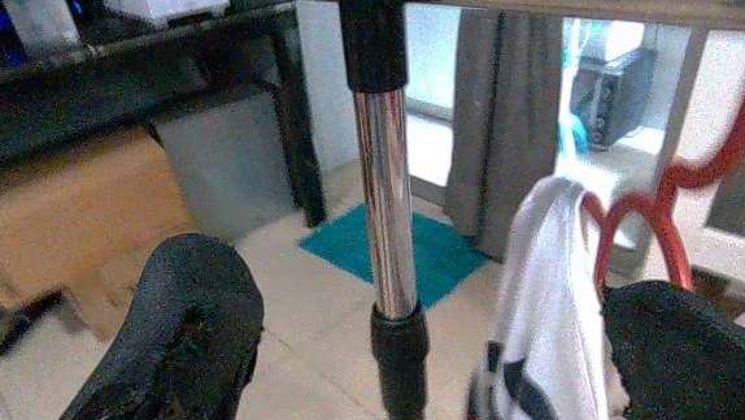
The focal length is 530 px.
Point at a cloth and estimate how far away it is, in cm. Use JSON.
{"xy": [508, 63], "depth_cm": 103.7}
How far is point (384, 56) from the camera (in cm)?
20.3
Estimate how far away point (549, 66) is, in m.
1.017
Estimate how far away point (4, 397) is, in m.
1.166
